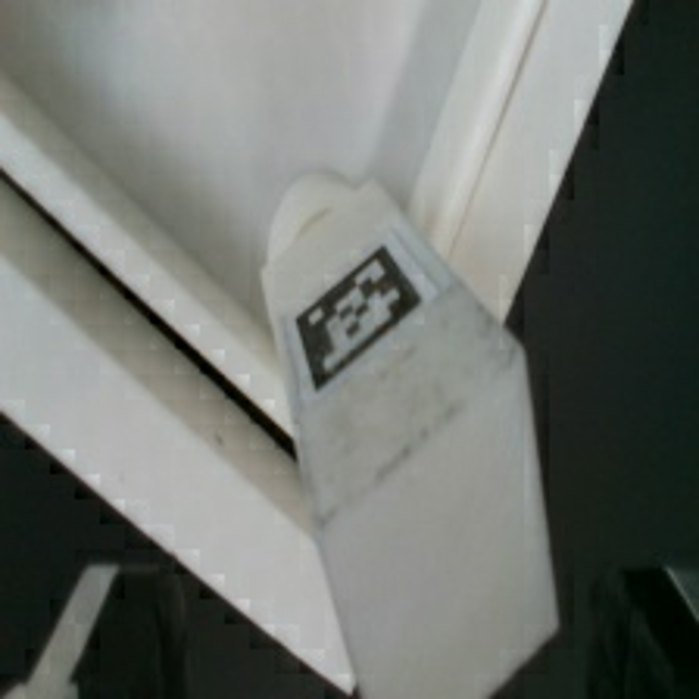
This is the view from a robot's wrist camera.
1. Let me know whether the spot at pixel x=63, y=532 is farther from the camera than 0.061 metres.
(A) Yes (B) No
(A) Yes
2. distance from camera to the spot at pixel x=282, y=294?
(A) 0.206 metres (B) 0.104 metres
(B) 0.104 metres
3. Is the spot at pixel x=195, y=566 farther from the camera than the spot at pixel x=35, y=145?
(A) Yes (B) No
(A) Yes
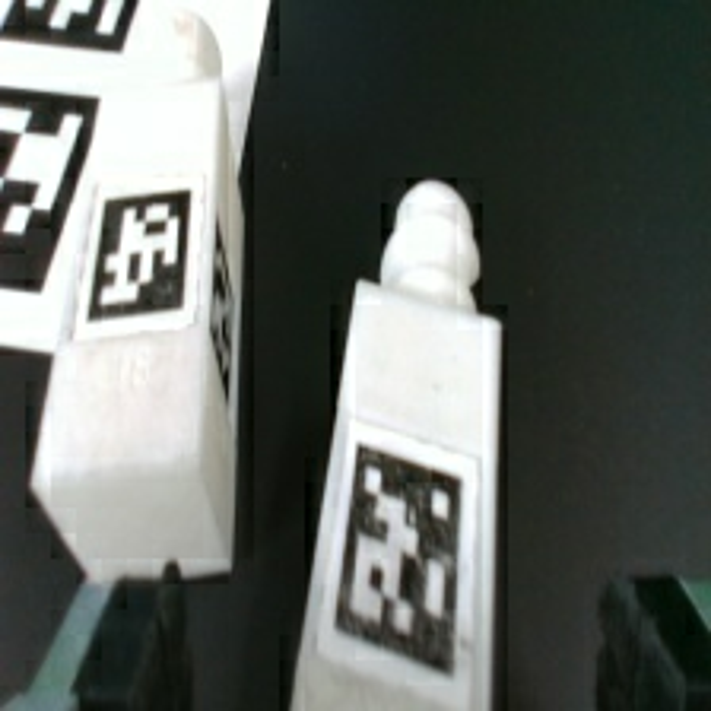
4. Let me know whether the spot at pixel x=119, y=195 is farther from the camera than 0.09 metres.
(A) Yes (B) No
(A) Yes
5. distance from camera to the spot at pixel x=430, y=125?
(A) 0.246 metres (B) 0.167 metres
(B) 0.167 metres
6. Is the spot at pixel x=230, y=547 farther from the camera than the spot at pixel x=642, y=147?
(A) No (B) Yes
(A) No
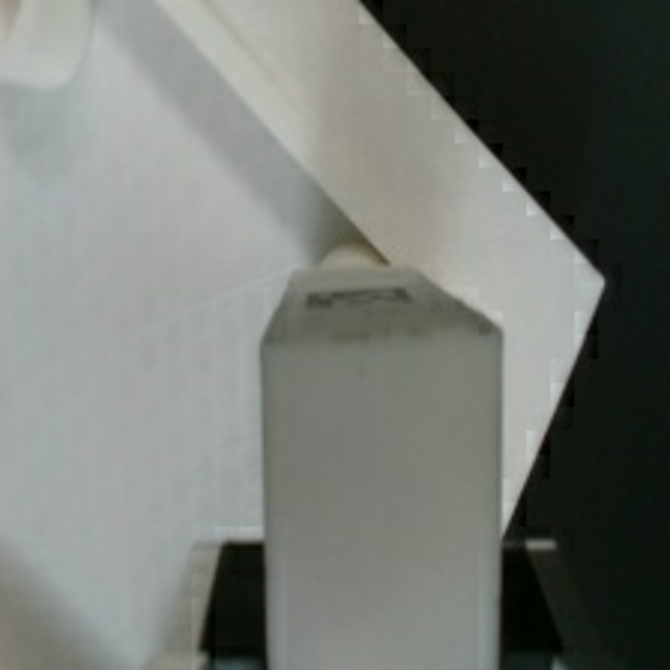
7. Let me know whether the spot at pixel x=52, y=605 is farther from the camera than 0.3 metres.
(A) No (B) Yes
(A) No
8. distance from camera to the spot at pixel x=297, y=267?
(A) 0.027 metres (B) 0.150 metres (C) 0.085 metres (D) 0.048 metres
(B) 0.150 metres
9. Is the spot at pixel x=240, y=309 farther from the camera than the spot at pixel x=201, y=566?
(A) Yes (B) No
(A) Yes
